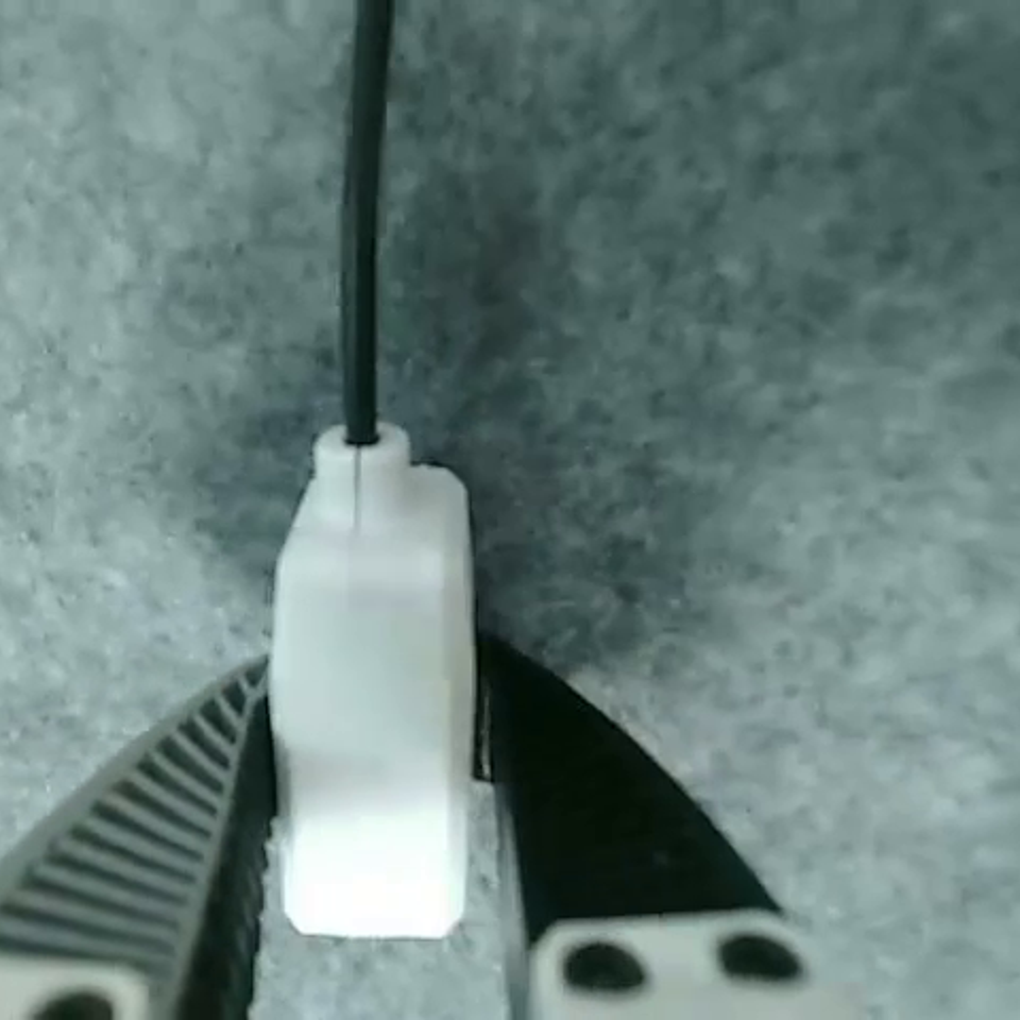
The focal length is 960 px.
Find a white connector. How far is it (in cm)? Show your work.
Pixel: (372, 593)
Opposite edges: (268, 681), (474, 681)
Apparent size = 474 - 268 = 206 px
Physical size ~ 2.3 cm
Distance from the camera = focal length * physical size / apparent size = 960 * 2.3 / 206 = 10.7 cm
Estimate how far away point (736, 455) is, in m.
0.106
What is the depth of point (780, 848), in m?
0.124
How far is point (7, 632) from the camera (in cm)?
14.9
